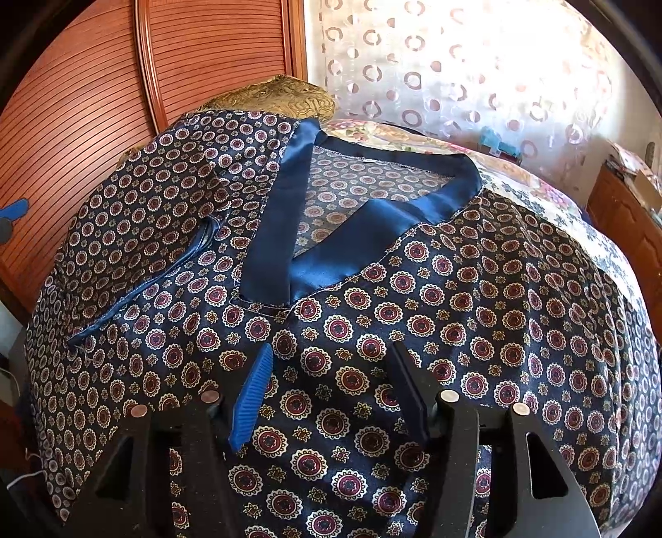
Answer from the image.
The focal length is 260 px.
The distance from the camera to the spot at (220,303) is 154 mm.
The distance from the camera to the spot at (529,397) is 102 mm.
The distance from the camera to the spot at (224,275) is 172 mm.
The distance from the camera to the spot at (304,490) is 87 mm.
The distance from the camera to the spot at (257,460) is 95 mm.
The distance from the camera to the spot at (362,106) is 1744 mm.
